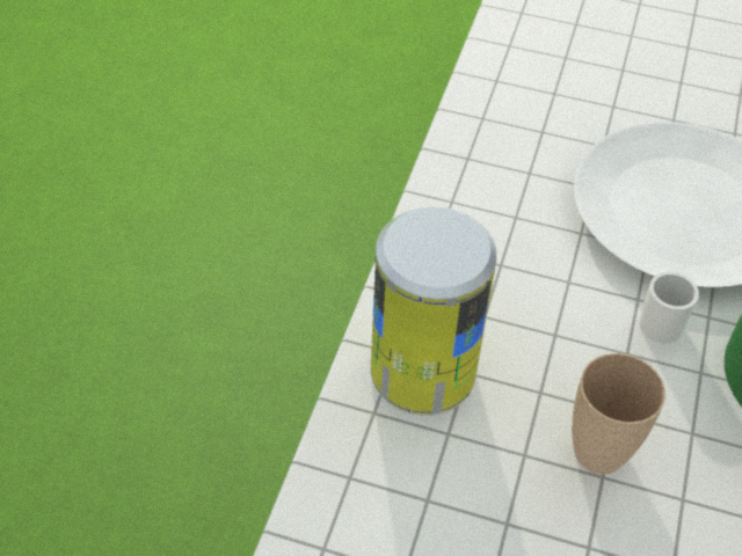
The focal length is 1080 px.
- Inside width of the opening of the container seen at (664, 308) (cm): 2.6 cm
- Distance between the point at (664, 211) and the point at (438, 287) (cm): 27.4 cm
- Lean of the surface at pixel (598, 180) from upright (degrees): 69°
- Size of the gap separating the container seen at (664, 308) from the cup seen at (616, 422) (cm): 7.2 cm
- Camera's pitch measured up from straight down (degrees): 40°
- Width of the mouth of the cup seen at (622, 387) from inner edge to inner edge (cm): 4.4 cm
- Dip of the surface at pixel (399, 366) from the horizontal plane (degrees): 90°
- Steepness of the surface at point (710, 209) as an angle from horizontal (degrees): 0°
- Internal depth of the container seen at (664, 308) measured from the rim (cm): 2.9 cm
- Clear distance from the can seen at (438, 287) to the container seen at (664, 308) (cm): 11.4 cm
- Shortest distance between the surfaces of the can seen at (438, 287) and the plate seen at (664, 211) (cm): 12.6 cm
